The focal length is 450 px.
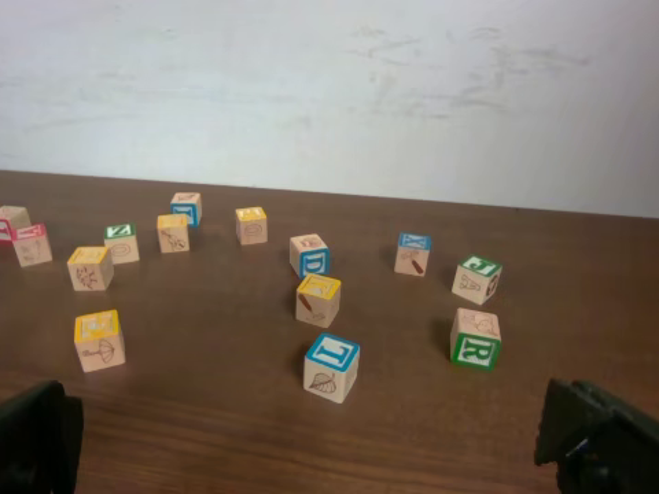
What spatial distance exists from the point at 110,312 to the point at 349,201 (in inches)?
14.27

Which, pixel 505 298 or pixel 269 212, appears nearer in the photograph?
pixel 505 298

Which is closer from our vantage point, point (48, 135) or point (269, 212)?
point (269, 212)

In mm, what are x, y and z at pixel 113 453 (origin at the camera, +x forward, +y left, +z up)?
(261, 133, -127)

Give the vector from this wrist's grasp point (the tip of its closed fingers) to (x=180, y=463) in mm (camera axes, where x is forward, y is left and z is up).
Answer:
(166, 80, -96)

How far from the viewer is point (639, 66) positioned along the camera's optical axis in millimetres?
530

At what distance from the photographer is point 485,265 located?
43.1 cm

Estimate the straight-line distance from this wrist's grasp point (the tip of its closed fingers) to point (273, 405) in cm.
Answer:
22.4

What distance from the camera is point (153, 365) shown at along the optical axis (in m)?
0.326

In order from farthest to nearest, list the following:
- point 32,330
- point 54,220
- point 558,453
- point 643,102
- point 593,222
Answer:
point 593,222 → point 643,102 → point 54,220 → point 32,330 → point 558,453

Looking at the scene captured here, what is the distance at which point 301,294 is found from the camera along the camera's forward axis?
0.368 m

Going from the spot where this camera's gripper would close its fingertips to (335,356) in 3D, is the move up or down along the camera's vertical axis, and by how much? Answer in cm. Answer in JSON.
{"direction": "down", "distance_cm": 4.0}

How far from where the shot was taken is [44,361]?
0.319m

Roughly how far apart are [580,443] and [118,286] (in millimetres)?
411

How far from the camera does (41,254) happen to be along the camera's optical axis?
0.431 metres

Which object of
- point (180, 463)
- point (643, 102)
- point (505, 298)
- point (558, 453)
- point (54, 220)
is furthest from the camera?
point (643, 102)

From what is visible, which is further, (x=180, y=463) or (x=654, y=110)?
(x=654, y=110)

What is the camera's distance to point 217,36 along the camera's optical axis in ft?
1.763

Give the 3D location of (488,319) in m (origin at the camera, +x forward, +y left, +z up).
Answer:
(0.364, -0.124, -0.057)

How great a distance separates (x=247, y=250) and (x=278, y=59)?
0.810 feet

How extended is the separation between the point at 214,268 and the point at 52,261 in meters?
0.171

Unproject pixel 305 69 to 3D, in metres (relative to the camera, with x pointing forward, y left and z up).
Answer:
(0.551, 0.031, 0.221)

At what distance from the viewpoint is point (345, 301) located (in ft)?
1.363

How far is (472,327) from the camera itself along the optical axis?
35.2 cm

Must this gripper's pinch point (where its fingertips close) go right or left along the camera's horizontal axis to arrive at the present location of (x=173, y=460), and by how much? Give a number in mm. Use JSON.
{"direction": "left", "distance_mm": 85}

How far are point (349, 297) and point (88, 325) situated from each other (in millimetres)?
223

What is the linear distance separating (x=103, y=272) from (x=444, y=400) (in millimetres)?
311
